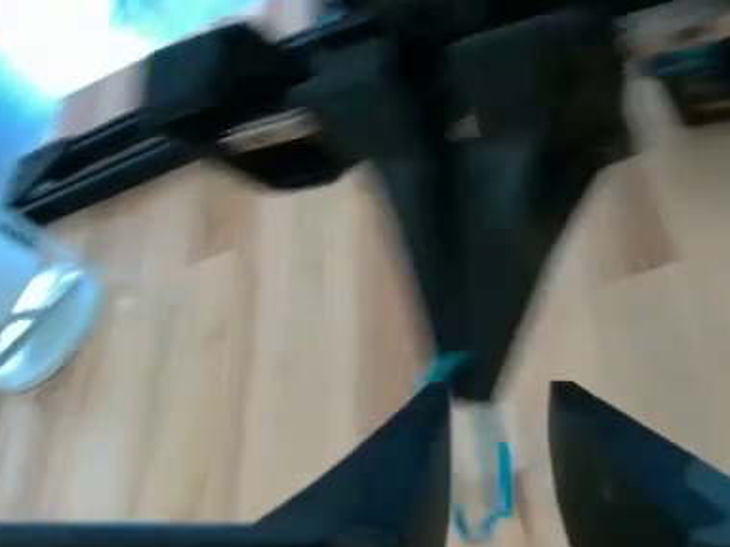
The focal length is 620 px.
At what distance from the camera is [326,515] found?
0.203 ft

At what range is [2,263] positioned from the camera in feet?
1.414

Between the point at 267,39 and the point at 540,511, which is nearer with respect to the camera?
the point at 267,39

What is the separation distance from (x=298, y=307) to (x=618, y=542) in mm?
314

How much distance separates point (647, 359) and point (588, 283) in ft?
0.161

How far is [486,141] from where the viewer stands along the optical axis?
130mm

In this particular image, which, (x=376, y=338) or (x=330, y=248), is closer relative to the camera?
(x=376, y=338)

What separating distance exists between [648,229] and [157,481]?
30.0cm

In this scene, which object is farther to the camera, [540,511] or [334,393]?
[334,393]

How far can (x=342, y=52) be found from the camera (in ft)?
0.498

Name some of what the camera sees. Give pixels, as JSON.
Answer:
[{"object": "blue band", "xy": [490, 492]}]

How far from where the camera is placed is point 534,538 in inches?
9.46

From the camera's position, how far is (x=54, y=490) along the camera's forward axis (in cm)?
39.9

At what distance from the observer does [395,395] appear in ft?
1.017

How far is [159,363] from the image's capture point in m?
0.413

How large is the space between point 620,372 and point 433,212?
0.163 metres

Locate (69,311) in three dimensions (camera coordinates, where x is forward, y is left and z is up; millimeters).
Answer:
(477, 211, -28)

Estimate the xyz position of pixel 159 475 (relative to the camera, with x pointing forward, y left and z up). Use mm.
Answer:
(362, 115, -115)
